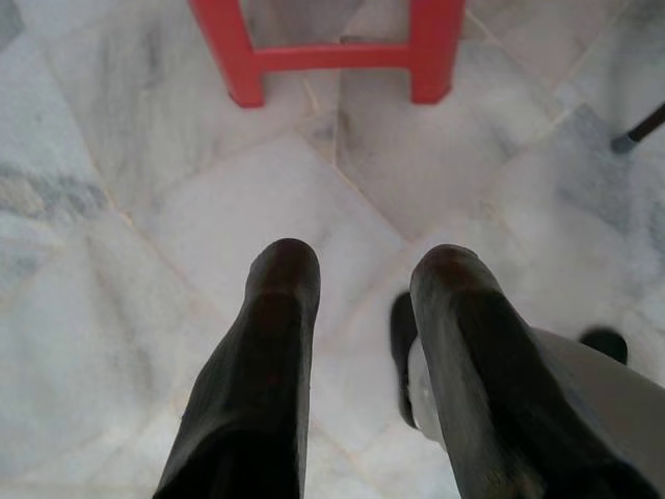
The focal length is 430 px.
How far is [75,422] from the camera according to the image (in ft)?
2.177

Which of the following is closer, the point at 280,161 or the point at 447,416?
the point at 447,416

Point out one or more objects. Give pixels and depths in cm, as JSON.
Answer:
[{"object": "marble floor", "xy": [156, 209], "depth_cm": 66.5}]

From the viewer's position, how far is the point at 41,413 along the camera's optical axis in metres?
0.670

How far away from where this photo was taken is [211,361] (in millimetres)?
68

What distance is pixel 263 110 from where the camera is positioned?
0.657 m

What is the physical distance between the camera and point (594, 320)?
0.608m

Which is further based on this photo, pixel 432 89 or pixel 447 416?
pixel 432 89

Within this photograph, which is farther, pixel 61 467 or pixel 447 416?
pixel 61 467

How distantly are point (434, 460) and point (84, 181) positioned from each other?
0.697m

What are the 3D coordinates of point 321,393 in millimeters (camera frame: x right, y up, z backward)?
(-21, -215, -627)

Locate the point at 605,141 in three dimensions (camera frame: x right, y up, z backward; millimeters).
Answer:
(401, 160, -619)

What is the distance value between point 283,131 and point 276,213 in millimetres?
129

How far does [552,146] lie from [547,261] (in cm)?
17.3

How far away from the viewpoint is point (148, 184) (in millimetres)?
669

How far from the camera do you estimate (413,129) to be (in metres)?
0.639

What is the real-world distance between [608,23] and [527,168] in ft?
0.831

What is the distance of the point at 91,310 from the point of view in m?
0.668
